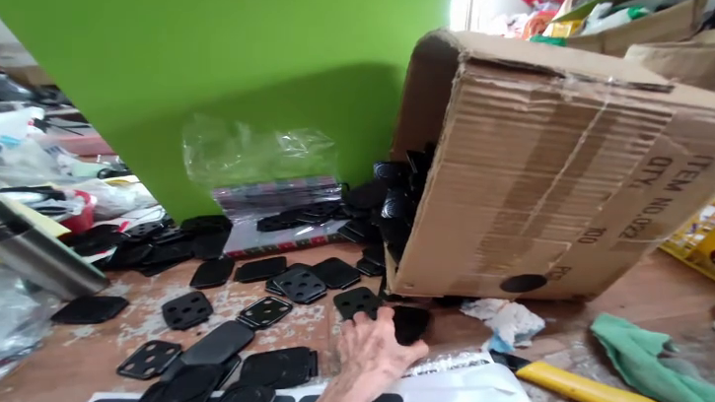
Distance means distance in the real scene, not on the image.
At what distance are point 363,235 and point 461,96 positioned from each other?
39.2 cm

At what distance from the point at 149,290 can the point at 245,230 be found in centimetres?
20.2

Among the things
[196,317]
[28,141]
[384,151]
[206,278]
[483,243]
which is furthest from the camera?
[28,141]

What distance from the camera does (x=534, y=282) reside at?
0.333 meters

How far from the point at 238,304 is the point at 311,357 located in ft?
0.586

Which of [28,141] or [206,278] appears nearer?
[206,278]

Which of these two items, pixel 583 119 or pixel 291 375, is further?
pixel 291 375

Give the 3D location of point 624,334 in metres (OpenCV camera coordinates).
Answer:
(0.310, 0.204, 0.299)

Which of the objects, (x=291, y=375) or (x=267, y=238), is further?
(x=267, y=238)

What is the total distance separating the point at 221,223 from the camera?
2.240ft

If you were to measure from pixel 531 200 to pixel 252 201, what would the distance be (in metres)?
0.541

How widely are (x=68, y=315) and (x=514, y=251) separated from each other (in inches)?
26.23

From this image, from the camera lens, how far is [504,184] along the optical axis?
255 mm

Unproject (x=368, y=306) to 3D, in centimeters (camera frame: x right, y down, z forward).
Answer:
(1.6, 20.2, 42.2)

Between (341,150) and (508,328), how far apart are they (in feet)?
1.650

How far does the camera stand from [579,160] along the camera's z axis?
0.784ft

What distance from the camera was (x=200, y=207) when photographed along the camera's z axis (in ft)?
2.214

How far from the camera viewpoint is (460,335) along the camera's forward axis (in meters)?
0.357

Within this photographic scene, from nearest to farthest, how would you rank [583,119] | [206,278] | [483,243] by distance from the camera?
[583,119] → [483,243] → [206,278]

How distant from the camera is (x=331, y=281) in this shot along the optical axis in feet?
1.632

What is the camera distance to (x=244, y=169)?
0.620 metres

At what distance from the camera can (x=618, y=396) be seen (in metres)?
0.245

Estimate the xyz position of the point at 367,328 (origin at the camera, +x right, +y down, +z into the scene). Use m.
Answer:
(0.011, 0.183, 0.313)
